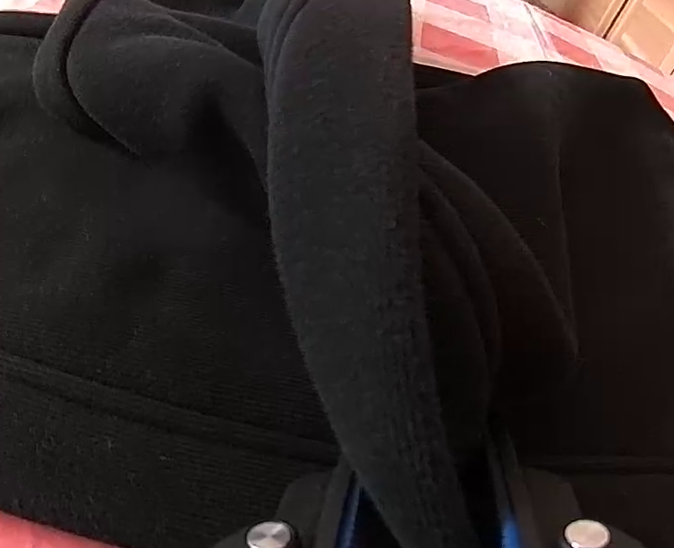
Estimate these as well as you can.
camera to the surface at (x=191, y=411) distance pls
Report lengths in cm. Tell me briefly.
Depth: 13.1 centimetres.
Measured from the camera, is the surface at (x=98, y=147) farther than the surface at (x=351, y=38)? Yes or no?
yes
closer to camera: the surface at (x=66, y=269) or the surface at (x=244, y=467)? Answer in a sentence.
The surface at (x=244, y=467) is nearer the lens.
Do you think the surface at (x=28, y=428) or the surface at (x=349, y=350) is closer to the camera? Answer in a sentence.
The surface at (x=349, y=350) is nearer.
